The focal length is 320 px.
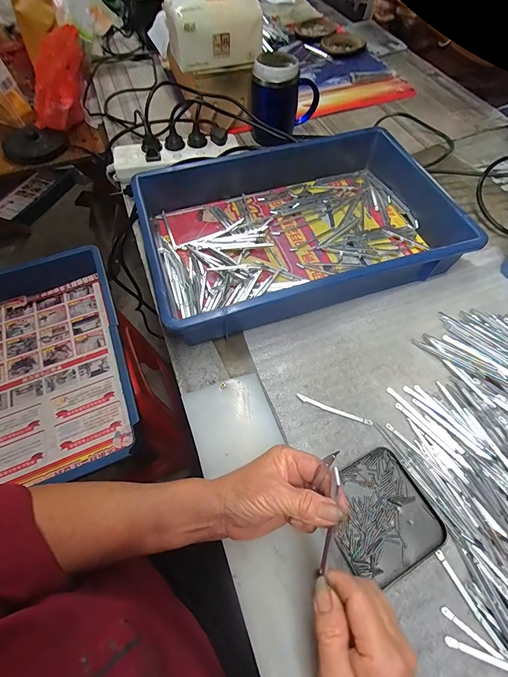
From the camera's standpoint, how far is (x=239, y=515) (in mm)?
244

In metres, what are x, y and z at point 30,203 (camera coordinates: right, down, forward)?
(-0.906, -0.547, 1.283)

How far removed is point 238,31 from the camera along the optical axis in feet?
1.702

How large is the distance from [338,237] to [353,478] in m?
0.348

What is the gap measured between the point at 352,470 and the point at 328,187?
456mm

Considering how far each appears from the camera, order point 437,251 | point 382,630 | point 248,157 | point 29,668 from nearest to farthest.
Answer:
1. point 29,668
2. point 382,630
3. point 437,251
4. point 248,157

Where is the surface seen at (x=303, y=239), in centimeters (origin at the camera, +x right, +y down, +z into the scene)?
(7.8, -15.7, 49.9)

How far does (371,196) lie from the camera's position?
53.8cm

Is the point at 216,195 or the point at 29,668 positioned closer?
the point at 29,668

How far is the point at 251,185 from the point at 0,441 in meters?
0.583

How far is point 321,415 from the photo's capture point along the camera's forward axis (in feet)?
1.219

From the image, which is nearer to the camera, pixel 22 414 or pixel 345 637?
pixel 345 637

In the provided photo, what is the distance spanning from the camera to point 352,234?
496 mm

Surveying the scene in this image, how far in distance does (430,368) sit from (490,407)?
0.239 ft

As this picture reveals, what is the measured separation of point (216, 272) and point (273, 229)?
12.5cm

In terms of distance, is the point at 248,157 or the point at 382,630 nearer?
the point at 382,630

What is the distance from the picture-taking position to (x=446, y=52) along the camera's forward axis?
2.751 ft

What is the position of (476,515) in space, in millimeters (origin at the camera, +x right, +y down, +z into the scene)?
(222, 176, 315)

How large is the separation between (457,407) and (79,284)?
686 mm

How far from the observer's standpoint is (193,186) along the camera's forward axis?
50.2cm

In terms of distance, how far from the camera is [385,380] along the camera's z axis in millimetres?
391

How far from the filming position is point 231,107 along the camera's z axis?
2.003 ft

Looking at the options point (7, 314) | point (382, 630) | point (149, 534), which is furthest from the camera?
point (7, 314)
